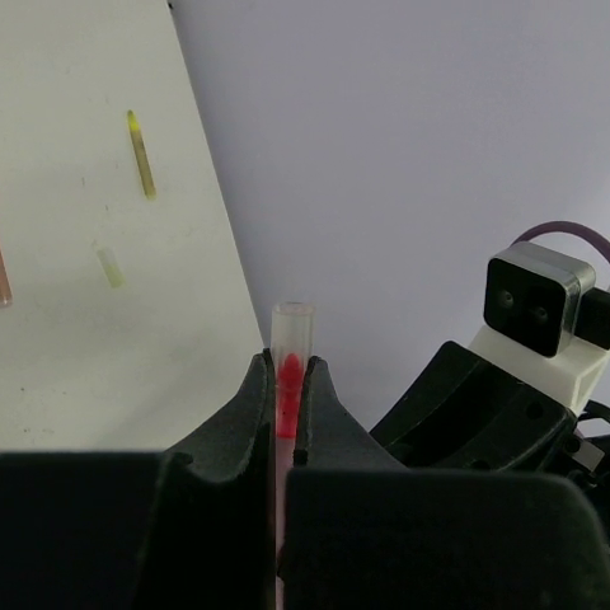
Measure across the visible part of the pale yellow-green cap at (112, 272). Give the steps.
Physical size ≈ 4.2 cm
Opposite edges: (102, 248), (119, 286)
Apparent size = √((119 - 102)² + (286 - 248)²) = 42 px
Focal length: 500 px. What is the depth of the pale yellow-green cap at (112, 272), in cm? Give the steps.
Distance = focal length · physical size / apparent size = 500 · 4.2 / 42 = 50.0 cm
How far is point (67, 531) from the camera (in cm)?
3.2
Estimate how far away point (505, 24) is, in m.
0.67
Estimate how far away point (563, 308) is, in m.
0.21
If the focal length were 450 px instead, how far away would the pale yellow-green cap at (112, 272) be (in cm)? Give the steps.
Distance = focal length · physical size / apparent size = 450 · 4.2 / 42 = 45.0 cm
